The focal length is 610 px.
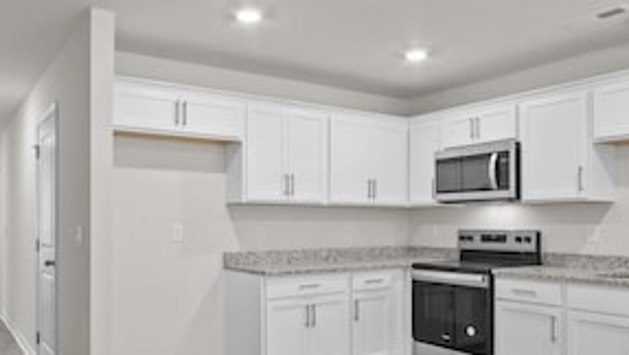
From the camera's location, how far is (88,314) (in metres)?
3.36

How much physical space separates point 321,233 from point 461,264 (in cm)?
119

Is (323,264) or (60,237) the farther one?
(323,264)

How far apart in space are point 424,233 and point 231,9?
293 centimetres

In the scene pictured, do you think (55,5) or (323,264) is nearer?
(55,5)

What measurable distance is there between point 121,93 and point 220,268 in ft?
4.93

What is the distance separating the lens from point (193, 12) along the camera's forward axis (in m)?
3.63

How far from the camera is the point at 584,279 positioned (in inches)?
144

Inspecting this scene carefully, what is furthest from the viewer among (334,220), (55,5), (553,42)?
(334,220)

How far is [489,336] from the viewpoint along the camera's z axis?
417cm

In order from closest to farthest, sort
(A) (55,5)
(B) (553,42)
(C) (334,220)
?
(A) (55,5) → (B) (553,42) → (C) (334,220)

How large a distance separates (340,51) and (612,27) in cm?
173

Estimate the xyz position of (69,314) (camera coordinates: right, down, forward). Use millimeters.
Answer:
(-1579, 888, 3860)

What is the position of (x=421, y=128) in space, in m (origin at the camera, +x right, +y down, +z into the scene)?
(0.92, -0.40, 5.33)

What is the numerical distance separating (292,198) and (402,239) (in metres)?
1.51

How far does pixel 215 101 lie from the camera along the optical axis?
14.6 feet

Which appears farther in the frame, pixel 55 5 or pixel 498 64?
pixel 498 64

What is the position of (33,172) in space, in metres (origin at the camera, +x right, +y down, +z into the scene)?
(-2.43, -0.03, 5.31)

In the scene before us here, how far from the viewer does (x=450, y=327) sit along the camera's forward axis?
446 cm

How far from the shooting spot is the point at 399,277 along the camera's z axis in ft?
16.0

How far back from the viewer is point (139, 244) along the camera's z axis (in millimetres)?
4364

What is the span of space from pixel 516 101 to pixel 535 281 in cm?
136

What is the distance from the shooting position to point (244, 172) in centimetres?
455
